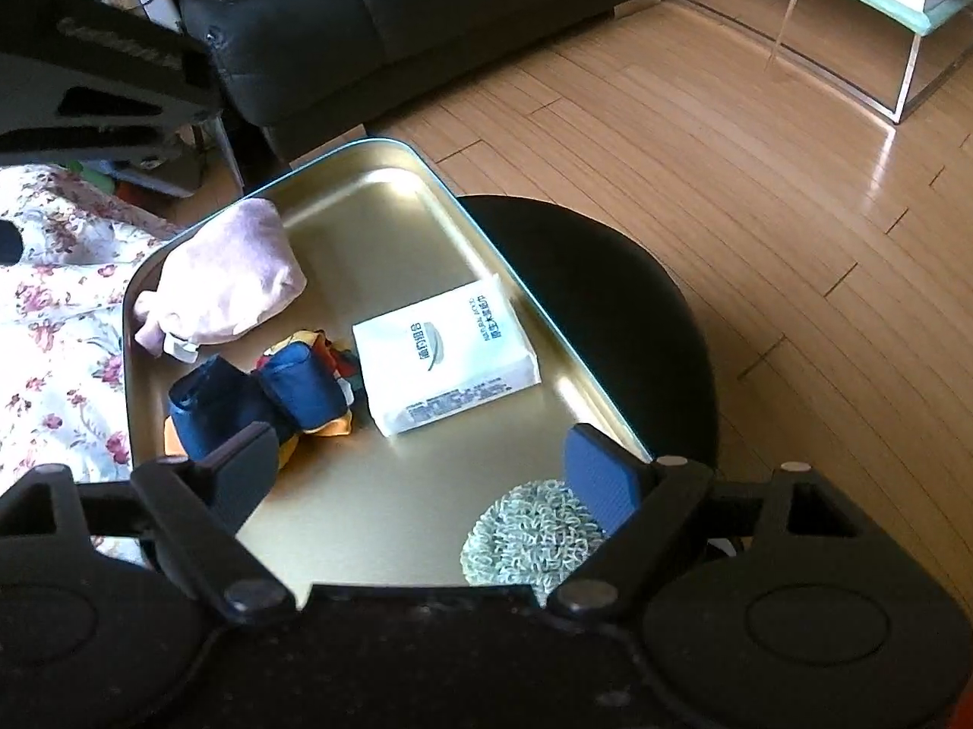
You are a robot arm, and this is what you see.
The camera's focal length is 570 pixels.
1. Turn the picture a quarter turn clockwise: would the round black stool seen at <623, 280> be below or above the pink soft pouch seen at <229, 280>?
below
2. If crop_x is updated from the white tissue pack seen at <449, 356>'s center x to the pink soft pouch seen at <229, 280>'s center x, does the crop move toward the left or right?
left
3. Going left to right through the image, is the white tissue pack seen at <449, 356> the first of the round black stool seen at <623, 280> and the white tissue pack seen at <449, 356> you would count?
yes
